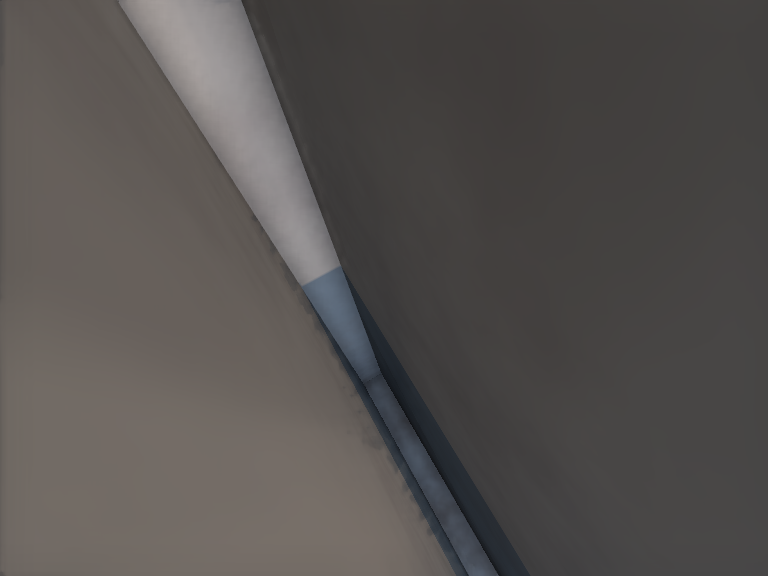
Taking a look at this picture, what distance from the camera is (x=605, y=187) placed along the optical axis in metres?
0.090

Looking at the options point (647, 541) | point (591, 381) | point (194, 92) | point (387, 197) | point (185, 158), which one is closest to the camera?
point (591, 381)

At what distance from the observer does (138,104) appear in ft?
0.543

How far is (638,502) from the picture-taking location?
0.503 feet

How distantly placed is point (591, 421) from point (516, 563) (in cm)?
70.0

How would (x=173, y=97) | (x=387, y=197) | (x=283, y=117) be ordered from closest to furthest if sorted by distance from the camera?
1. (x=387, y=197)
2. (x=173, y=97)
3. (x=283, y=117)

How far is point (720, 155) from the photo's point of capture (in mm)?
65

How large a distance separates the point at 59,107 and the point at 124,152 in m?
0.028

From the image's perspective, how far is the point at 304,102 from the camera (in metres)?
0.340

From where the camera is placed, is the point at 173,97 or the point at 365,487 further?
the point at 173,97

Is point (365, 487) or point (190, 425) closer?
point (190, 425)

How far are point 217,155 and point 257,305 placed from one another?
38.0 cm

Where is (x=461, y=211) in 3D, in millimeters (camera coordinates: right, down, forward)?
(34, -34, 165)

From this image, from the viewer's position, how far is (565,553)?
0.309m

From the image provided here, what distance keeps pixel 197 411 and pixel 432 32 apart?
12.6cm

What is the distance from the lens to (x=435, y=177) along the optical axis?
0.172 meters

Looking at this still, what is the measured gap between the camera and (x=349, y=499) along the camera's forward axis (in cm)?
14.7

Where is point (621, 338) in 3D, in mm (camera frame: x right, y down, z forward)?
(71, 15, 112)

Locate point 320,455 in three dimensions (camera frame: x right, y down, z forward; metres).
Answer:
(-0.024, 0.062, 0.140)

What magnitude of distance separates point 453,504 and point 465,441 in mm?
1310

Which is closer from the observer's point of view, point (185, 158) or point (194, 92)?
point (185, 158)

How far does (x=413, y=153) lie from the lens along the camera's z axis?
0.592ft

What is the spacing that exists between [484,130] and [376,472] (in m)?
0.259
